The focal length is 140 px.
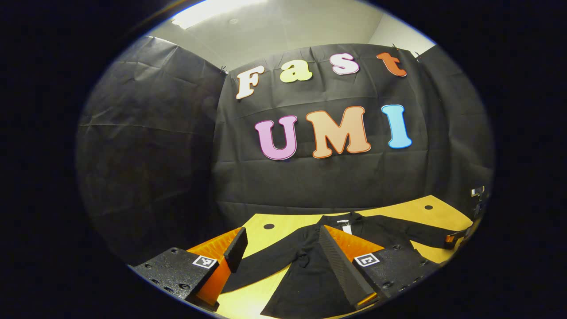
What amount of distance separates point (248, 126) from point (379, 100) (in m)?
0.872

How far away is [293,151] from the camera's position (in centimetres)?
80.7

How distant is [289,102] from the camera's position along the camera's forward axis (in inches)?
31.60

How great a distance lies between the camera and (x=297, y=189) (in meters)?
0.810

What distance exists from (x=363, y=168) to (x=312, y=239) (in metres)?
0.493

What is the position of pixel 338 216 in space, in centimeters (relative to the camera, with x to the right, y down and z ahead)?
(25.2, 28.9, 55.9)

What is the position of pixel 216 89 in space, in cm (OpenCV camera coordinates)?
(-55.5, -67.4, 93.1)

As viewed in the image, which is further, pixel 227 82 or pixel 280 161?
pixel 227 82

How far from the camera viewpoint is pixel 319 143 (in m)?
0.739

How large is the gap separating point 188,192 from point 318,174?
758 mm

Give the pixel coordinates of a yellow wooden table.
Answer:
(436, 215)

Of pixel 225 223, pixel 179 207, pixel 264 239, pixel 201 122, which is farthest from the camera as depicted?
pixel 225 223

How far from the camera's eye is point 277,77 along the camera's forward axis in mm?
832

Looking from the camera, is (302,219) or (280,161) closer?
(302,219)

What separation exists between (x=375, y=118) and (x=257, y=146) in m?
0.754

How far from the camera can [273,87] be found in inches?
33.37

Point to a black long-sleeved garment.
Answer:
(306, 284)

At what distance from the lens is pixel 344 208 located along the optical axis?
0.716m

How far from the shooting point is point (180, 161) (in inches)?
24.56
